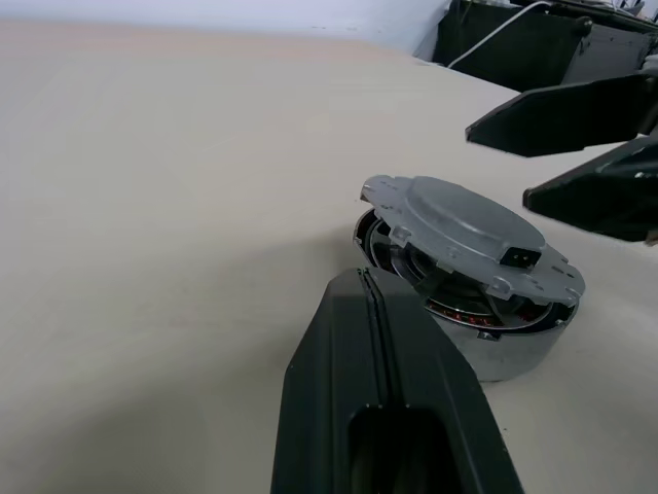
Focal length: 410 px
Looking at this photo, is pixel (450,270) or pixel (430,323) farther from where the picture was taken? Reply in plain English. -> Of pixel (450,270) and pixel (430,323), the more remote from the camera is pixel (450,270).
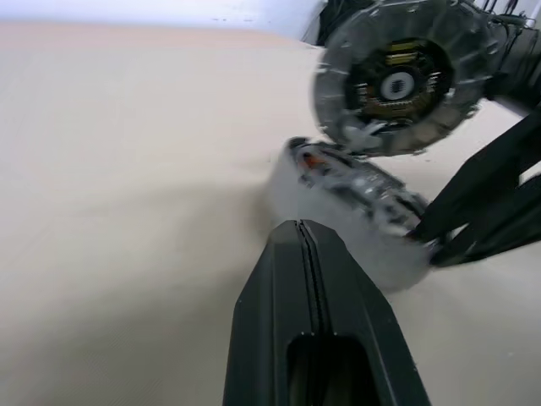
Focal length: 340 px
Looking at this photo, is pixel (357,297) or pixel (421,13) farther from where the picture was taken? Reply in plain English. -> Of pixel (357,297) and pixel (421,13), the more remote from the camera is pixel (421,13).
